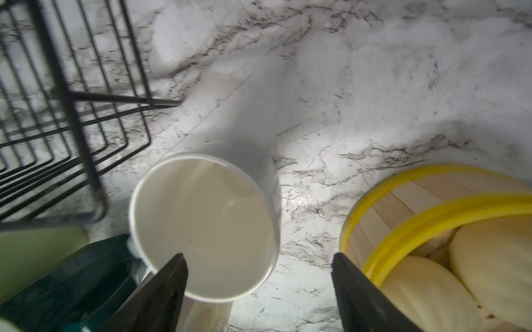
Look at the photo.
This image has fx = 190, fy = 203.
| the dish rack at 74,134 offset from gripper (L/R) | 70 mm left |
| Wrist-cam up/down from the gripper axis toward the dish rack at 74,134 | Up |
